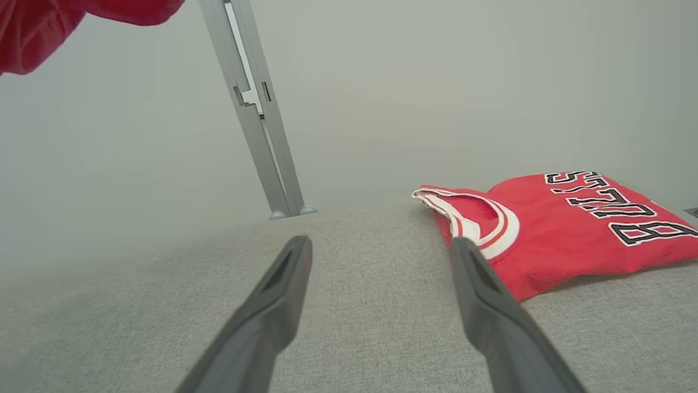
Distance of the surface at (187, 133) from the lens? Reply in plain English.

I'd estimate 69.1 cm.

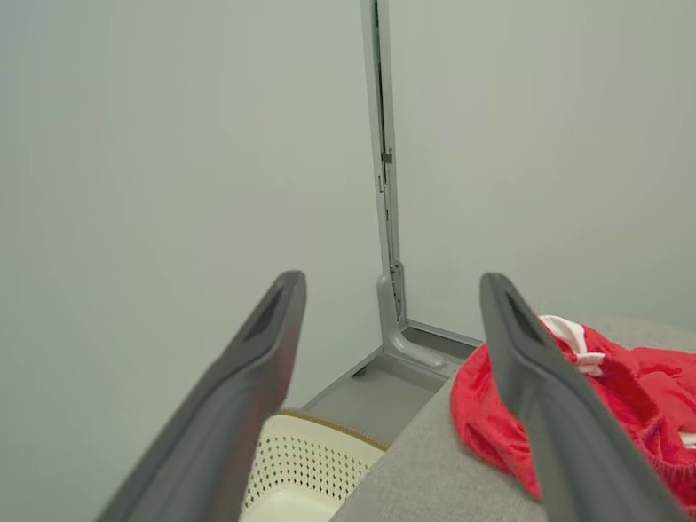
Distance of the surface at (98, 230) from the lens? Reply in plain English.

I'd estimate 51.0 cm.

